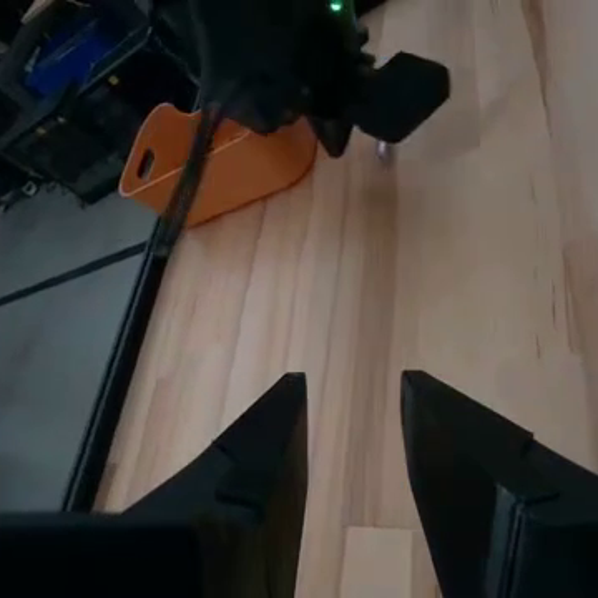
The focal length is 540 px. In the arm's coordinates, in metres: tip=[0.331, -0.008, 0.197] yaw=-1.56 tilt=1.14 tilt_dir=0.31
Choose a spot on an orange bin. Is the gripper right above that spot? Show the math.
Orange bin: pixel (258, 163)
Spot straight below the gripper: (563, 589)
Gap right in the picture ≈ -0.146 m
Gap up in the picture ≈ 0.360 m
Picture right, in the arm's axes = (cos(yaw), sin(yaw)) = (cos(-1.56), sin(-1.56)) = (0.011, -1.000)
Picture up, in the arm's axes = (-sin(yaw), cos(yaw)) = (1.000, 0.011)
Move = gap right × picture right + gap up × picture up = -0.146 × (0.011, -1.000) + 0.360 × (1.000, 0.011) = (0.358, 0.150) m
Target = tip + move = (0.331, -0.008) + (0.358, 0.150) = (0.689, 0.142) m
Length of the move = √(0.358² + 0.150²) = 0.388 m
Lined up (within 0.02 m)? 0.388 ≥ 0.02, so no
